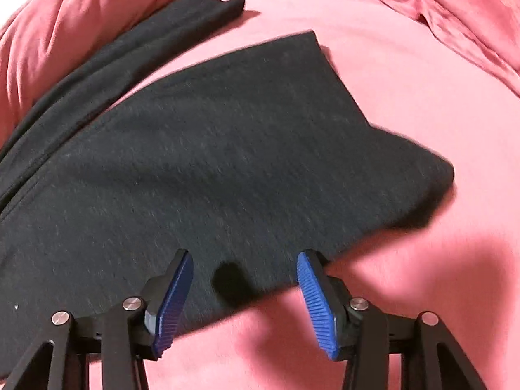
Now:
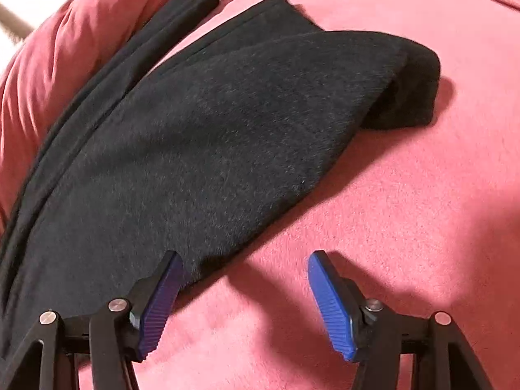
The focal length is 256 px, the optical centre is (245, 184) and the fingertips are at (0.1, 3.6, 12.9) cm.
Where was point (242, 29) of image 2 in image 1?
[262, 64]
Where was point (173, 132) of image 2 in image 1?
[171, 176]
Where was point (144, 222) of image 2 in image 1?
[126, 255]
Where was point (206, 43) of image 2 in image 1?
[220, 67]
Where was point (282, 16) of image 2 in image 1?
[309, 62]
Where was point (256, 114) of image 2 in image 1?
[265, 191]
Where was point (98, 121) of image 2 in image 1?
[86, 116]
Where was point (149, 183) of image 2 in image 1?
[135, 214]
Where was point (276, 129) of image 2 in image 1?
[282, 212]
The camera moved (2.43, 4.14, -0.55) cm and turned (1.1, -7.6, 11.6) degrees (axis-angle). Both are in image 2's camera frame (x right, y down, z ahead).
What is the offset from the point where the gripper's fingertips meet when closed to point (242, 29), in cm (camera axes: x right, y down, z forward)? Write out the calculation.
Same point in image 1: (262, 64)
Lens distortion: too large to triangulate
Depth ~ 21.1 cm
Right of the camera ~ -0.3 cm
Down from the camera ~ -14.8 cm
Offset = (right, down, depth) - fingertips = (-0.3, -14.8, 21.1) - (0.1, 3.6, 12.9) = (-0.4, -18.4, 8.2) cm
Between the fingers? no
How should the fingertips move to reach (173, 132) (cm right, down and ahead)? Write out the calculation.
Same point in image 1: (171, 176)
Lens distortion: small
Corrected for the turn = (171, 176) rotated by (-1.1, 7.6, -11.6) degrees = (207, 192)
Shift in y = 192 - 132 = 60 px
Pixels from centre = 192 - 184 = 8 px
Depth = (focal length * move down - pixels from centre * move ahead) / shift = (256 * 4.14 - 8 * (-0.55)) / 60 = (1059.84 - (-4.4)) / 60 = 1064.24 / 60 = 17.7 cm
Right of the camera ~ -5.2 cm
Down from the camera ~ -3.8 cm
Offset = (right, down, depth) - fingertips = (-5.2, -3.8, 17.7) - (0.1, 3.6, 12.9) = (-5.3, -7.4, 4.8) cm
Between the fingers? no
